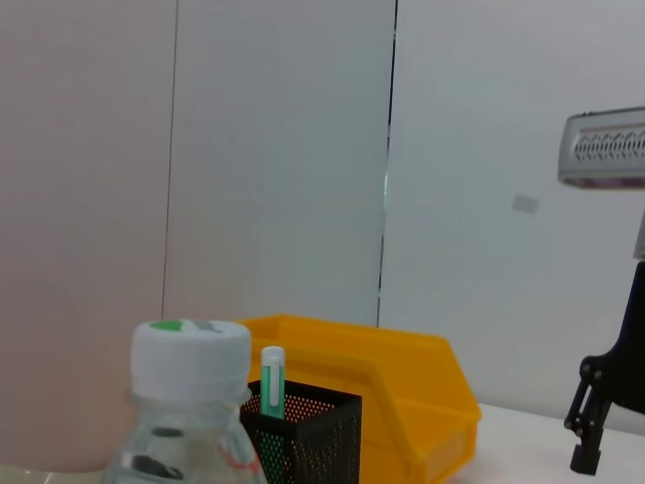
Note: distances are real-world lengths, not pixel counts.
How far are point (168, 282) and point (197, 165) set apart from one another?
116mm

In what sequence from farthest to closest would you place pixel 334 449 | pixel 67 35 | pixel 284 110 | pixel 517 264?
pixel 517 264, pixel 284 110, pixel 67 35, pixel 334 449

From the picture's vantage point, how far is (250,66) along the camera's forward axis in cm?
65.0

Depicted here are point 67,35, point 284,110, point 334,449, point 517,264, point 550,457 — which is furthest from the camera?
point 517,264

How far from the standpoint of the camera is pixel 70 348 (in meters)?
0.495

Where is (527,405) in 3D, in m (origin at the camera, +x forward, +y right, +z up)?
(0.782, 0.267, -0.204)

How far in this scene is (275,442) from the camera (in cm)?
31.6

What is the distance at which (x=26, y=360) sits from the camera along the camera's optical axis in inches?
18.31

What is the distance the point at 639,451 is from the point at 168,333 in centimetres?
63.9

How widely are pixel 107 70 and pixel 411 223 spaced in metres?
0.485

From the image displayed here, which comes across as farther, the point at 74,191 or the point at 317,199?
the point at 317,199

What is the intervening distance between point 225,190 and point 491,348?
1.366 ft

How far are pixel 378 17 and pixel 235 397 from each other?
787 millimetres

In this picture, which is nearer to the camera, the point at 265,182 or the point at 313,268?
the point at 265,182

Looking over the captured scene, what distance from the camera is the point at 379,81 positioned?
865 millimetres

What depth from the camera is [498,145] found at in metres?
0.808

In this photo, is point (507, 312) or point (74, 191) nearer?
point (74, 191)

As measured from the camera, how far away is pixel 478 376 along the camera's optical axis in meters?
0.816

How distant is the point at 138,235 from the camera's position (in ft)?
1.782

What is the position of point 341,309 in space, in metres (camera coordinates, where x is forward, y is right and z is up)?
(0.814, 0.034, -0.086)

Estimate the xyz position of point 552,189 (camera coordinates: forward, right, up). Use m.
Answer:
(0.772, 0.296, 0.069)

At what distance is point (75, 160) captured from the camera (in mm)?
490

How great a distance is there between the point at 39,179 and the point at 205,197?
170 mm
